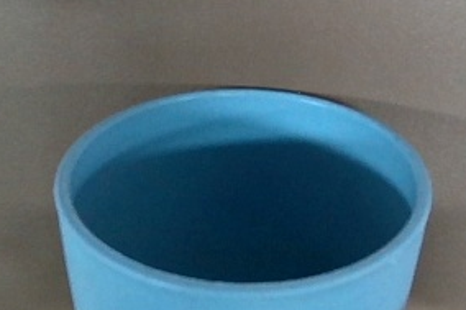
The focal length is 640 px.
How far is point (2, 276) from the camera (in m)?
0.195
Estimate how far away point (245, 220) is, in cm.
17.5
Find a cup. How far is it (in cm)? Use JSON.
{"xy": [242, 223], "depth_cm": 17.5}
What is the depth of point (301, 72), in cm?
16.4
